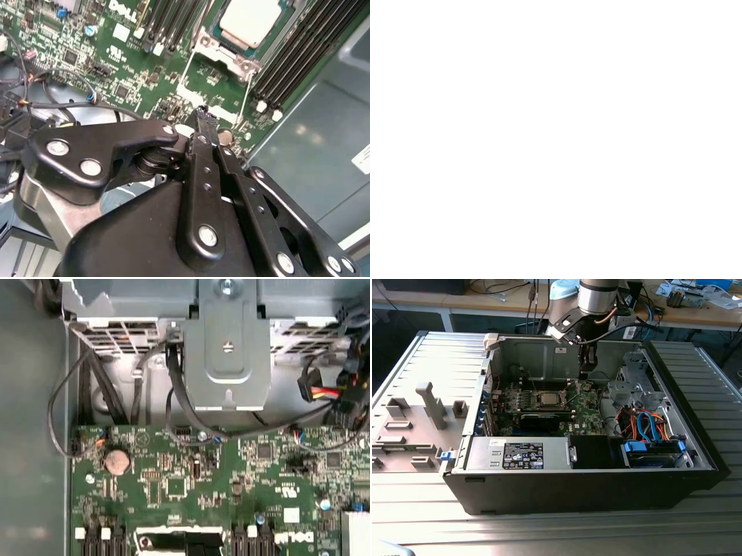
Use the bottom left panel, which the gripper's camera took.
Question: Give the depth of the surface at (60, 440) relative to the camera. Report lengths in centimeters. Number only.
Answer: 22.9

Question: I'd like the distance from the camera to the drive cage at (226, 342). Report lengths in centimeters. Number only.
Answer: 17.1

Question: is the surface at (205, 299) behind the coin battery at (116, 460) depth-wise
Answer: No.

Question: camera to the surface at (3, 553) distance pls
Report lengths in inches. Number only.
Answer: 6.0

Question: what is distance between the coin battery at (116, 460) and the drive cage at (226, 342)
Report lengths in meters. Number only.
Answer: 0.132

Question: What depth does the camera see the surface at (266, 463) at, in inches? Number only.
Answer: 9.9

